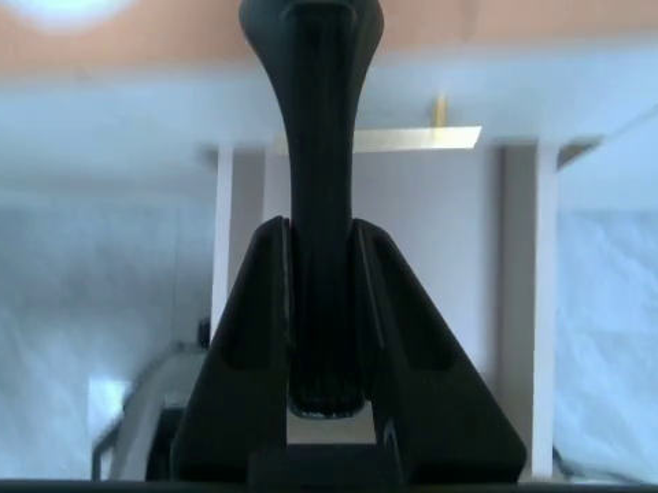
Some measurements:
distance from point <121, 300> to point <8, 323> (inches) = 13.6
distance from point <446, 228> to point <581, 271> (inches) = 16.9
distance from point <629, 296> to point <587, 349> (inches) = 4.9
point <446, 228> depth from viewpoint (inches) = 24.2
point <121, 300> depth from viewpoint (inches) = 41.0
